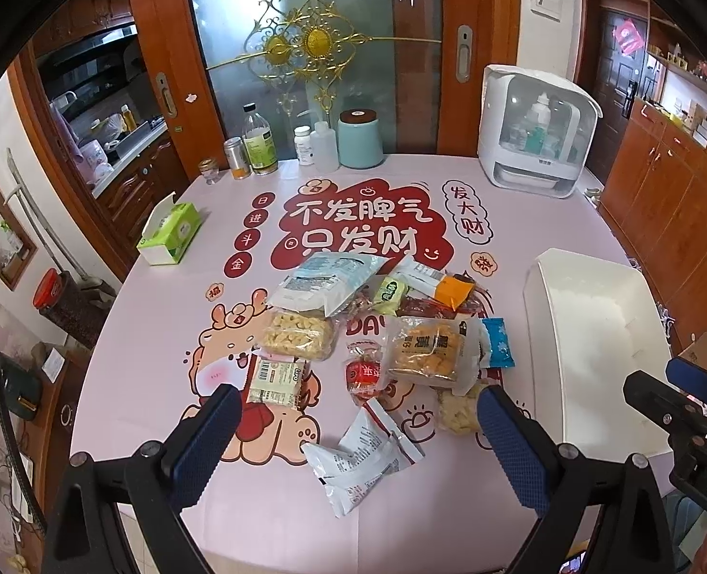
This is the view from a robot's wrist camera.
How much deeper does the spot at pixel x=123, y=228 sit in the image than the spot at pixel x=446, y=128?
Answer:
0.471 meters.
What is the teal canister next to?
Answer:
The teal canister is next to a clear pump bottle on the table.
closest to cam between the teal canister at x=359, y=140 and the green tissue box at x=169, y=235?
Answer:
That's the green tissue box.
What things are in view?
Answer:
A table with a pink printed cloth holds packaged snacks, a tissue box, bottles, a teal canister, a white cabinet with a clear door and a white bin, with robot arms at the edges.
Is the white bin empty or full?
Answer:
Empty
